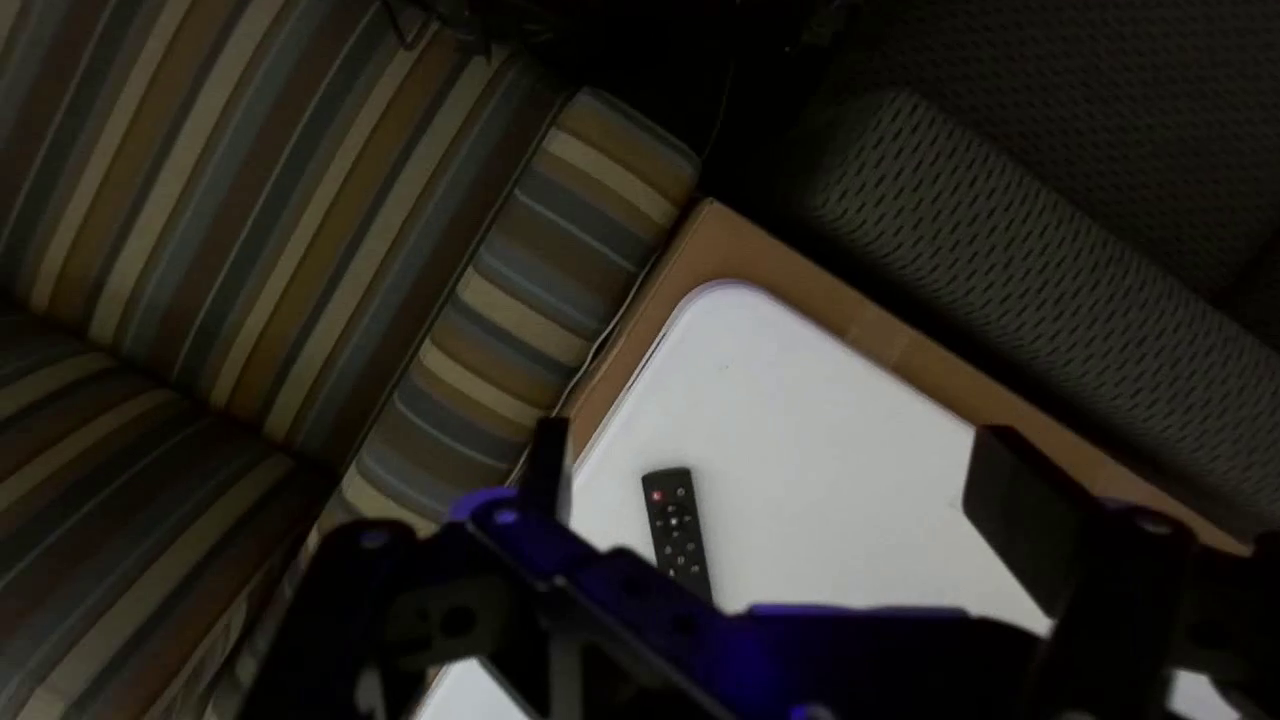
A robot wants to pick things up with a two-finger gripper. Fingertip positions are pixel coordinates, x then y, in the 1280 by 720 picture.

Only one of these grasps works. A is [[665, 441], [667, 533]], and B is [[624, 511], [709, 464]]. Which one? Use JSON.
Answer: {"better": "B", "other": "finger_hits_object"}

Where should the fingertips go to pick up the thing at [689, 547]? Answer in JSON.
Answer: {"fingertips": [[638, 528], [710, 514]]}

